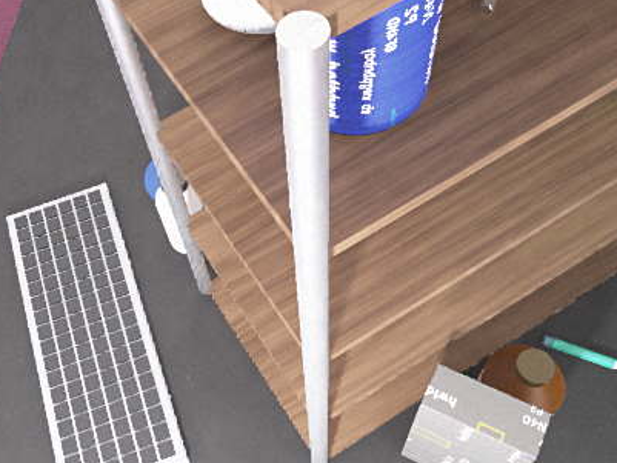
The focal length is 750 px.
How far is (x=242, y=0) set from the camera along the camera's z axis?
1.281 feet

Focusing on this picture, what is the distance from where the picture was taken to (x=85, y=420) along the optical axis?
76.4cm

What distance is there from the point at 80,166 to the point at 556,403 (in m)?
0.609

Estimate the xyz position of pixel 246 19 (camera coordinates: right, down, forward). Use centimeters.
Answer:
(-3.4, -11.5, 40.2)

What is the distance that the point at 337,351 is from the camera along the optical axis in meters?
0.490

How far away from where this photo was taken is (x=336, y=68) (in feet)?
1.105

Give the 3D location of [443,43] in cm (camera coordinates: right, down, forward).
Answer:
(7.1, -10.1, 41.1)

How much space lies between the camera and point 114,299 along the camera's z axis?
832 mm

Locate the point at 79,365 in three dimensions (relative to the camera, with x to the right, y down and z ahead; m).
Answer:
(-0.250, 0.146, 0.795)

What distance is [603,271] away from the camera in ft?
2.771

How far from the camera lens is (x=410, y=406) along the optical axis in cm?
78.5

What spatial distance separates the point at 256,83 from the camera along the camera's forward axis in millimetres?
402

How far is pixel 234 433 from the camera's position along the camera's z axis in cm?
77.4
